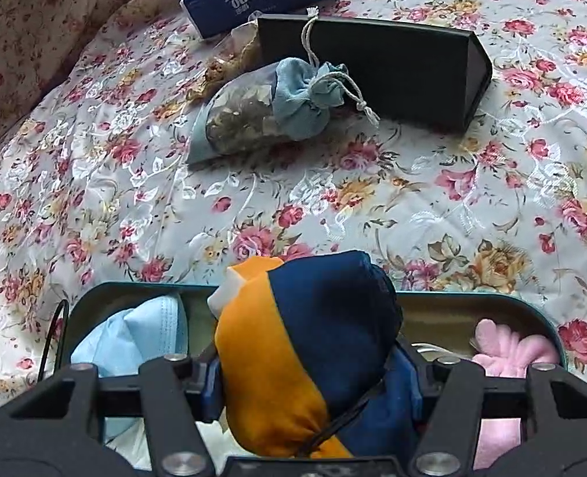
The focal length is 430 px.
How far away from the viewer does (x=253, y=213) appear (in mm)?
284

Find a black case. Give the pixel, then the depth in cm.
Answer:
(390, 73), 25.6 cm

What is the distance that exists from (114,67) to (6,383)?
16.26 inches

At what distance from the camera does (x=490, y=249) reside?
0.720ft

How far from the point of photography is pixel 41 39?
55.4cm

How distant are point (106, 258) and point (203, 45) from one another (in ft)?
0.85

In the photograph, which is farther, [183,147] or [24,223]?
[24,223]

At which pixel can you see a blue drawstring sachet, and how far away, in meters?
[257,108], 0.283 meters

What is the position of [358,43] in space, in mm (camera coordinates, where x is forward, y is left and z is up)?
(257, -41, 125)

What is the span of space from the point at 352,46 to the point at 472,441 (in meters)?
0.25

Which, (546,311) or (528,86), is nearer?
(546,311)

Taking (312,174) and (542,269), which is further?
(312,174)

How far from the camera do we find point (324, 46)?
0.890ft

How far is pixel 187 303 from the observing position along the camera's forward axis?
0.26 m

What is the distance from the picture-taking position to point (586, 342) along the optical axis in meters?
0.19

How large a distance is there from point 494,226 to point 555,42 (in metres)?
0.18

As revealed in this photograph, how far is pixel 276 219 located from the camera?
0.904 ft

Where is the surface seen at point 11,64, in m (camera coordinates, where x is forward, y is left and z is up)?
(0.570, 0.473, 0.285)

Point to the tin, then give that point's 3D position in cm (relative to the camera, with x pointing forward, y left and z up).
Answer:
(477, 302), at (19.4, -8.8, -3.1)

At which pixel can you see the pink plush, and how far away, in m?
[512, 346], 0.176 m

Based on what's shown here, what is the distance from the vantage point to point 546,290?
0.665ft
